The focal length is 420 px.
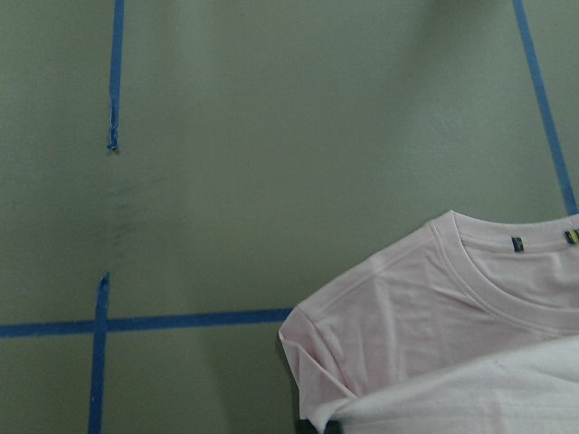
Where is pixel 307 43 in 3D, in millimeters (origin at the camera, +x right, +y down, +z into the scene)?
(16, -168, 403)

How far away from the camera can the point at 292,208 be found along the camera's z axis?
0.361 meters

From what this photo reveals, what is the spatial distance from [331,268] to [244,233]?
0.078m

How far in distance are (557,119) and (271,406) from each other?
0.355 m

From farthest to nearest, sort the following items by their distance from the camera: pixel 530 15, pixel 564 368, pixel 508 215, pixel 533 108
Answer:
1. pixel 530 15
2. pixel 533 108
3. pixel 508 215
4. pixel 564 368

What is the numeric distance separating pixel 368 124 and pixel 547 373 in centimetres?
24.9

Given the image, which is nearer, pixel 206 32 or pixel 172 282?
pixel 172 282

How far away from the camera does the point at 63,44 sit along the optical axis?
0.402 m

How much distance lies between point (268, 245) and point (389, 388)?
14.6cm

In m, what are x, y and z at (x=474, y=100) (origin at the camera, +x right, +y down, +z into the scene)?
(0.170, -0.110, 0.388)

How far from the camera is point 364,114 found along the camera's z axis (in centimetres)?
38.4

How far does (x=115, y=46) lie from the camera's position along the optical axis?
0.401 metres

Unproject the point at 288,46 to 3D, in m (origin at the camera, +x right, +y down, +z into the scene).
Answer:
(-0.002, -0.165, 0.402)

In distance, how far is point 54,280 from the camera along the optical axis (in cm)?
34.4

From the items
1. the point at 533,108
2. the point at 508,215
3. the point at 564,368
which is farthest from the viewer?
the point at 533,108

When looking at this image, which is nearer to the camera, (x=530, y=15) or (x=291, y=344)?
(x=291, y=344)

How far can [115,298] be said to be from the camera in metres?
0.341

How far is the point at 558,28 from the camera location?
410 millimetres

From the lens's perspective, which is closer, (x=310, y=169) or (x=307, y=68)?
(x=310, y=169)

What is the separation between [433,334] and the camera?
332 millimetres

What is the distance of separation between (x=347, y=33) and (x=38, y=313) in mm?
369

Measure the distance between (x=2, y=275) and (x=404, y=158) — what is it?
354 mm

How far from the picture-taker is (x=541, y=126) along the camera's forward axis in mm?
382
